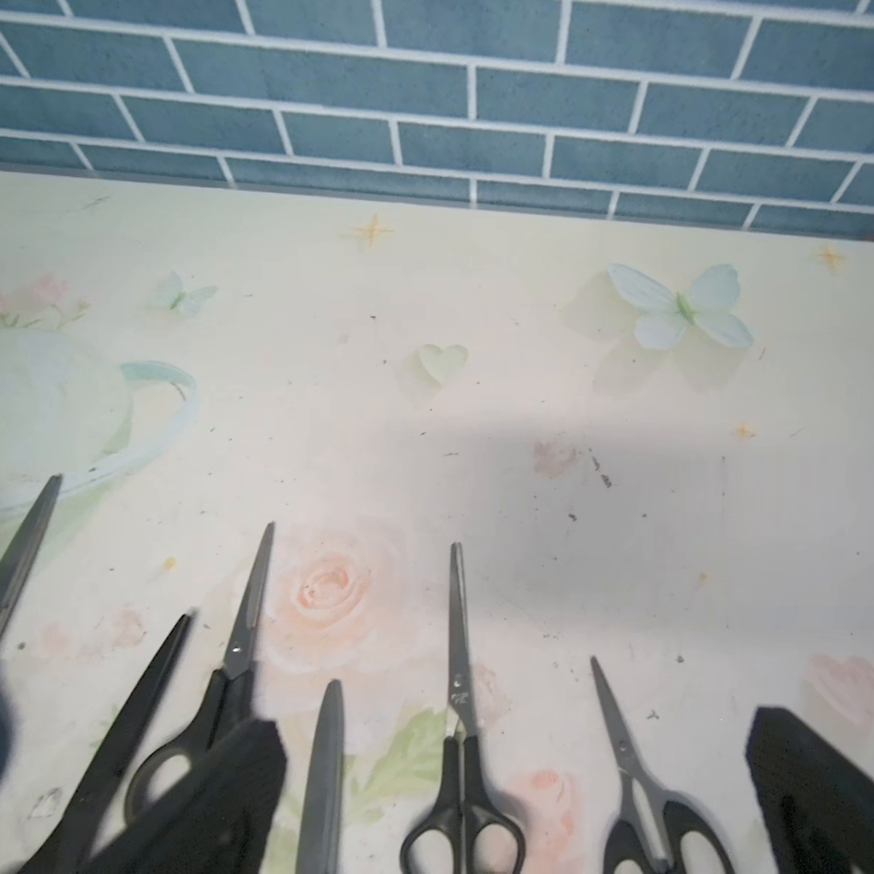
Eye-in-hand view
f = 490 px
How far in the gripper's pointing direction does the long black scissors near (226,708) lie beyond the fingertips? 9.7 centimetres
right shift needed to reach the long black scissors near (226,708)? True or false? false
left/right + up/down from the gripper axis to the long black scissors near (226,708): 13.4 centimetres to the left and 12.3 centimetres down
